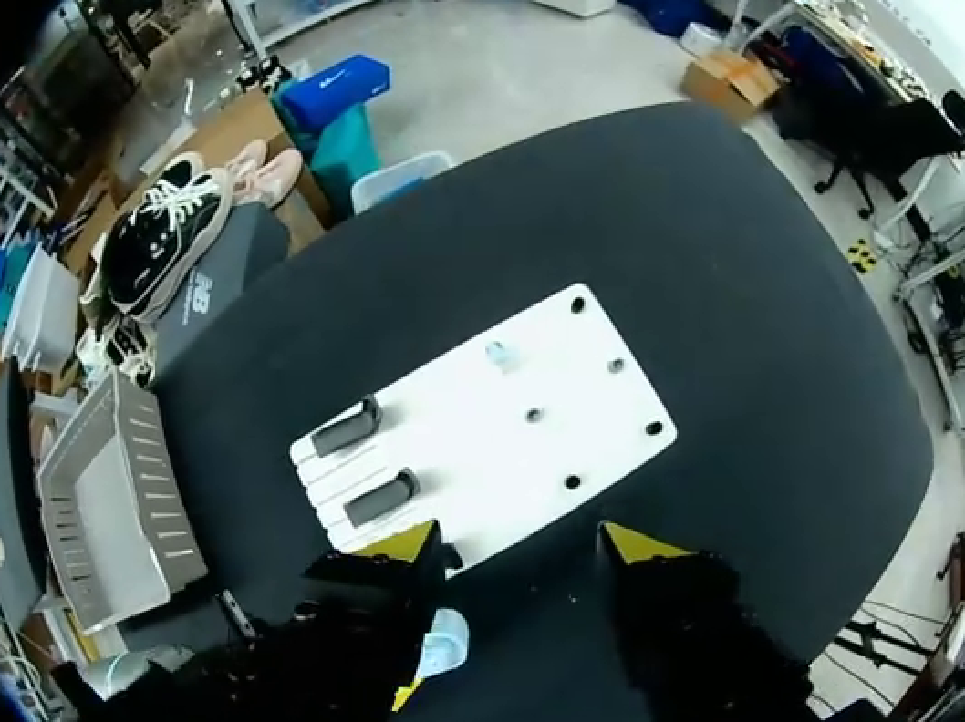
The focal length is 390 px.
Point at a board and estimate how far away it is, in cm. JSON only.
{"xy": [513, 427], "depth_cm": 30.1}
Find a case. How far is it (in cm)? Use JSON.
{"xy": [447, 639], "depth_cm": 14.4}
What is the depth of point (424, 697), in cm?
25.4
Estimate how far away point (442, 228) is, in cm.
34.5
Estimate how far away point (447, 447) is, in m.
0.296
